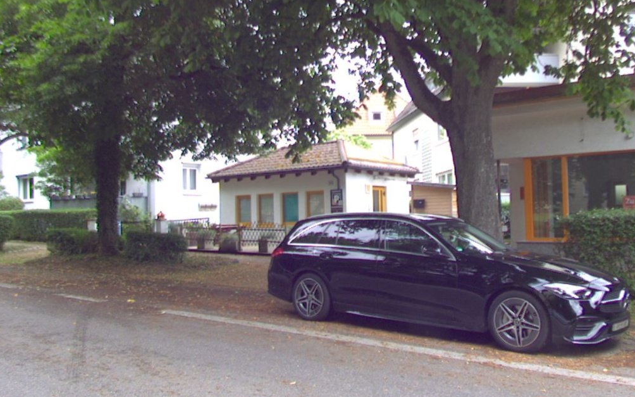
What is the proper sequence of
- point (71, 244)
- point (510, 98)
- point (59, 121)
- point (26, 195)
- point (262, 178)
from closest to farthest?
1. point (59, 121)
2. point (510, 98)
3. point (71, 244)
4. point (262, 178)
5. point (26, 195)

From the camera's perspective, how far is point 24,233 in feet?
91.4

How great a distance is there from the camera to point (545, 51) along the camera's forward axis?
8974mm

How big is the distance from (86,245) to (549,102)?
41.7 ft

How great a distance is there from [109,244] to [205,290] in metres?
5.56

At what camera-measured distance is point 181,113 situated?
1682 centimetres

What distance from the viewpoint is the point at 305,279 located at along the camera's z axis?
8402mm

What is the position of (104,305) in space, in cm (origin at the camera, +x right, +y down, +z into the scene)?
(-339, 165, 1001)

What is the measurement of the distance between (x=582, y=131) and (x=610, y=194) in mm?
5471

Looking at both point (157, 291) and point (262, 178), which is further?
point (262, 178)

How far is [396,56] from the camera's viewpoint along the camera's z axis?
1093 centimetres

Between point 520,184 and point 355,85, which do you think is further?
point 520,184

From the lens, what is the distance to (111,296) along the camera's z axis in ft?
36.7

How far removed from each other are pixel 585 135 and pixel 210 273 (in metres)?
9.08

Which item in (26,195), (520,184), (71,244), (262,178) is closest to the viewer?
(520,184)

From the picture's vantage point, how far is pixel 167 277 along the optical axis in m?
14.5

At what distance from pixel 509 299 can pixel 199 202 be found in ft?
77.3

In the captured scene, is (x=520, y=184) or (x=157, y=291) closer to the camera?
(x=157, y=291)

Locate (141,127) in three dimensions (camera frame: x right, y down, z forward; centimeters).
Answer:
(-539, -211, 1920)

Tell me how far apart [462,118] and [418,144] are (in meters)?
24.5

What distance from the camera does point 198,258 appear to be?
1711 centimetres

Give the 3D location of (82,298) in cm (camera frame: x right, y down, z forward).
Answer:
(-401, 166, 1071)

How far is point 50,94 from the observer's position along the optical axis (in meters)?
11.9
